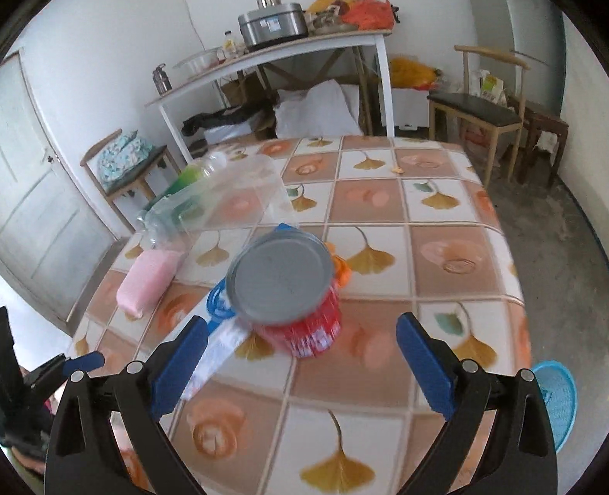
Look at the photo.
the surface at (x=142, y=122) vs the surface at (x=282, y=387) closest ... the surface at (x=282, y=387)
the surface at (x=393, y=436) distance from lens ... 122 millimeters
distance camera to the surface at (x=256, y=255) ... 148 millimeters
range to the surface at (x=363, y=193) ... 317 millimeters
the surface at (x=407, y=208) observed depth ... 277 millimeters
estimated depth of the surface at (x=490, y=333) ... 151 millimeters
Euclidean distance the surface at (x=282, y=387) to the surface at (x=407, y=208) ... 245 millimeters
